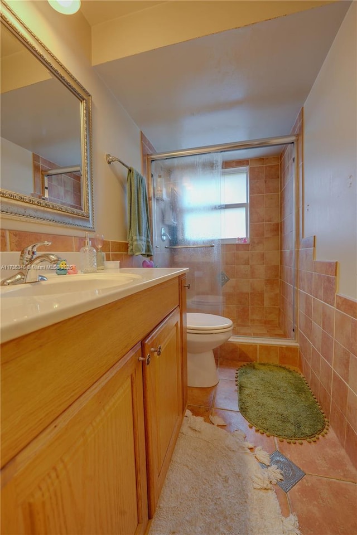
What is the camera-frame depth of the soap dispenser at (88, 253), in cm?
111.1
